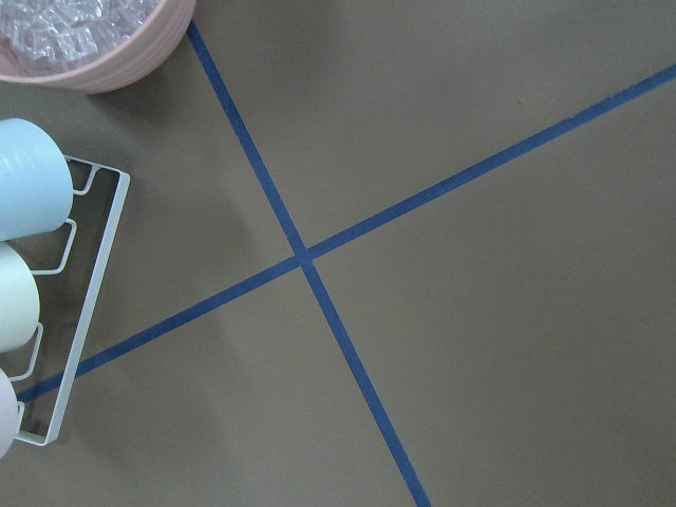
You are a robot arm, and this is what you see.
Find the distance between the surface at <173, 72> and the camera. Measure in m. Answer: 0.41
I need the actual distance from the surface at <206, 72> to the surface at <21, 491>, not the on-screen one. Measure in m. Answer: 0.38
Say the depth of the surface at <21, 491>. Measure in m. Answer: 0.40
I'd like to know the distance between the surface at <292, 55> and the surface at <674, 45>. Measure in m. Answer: 0.30
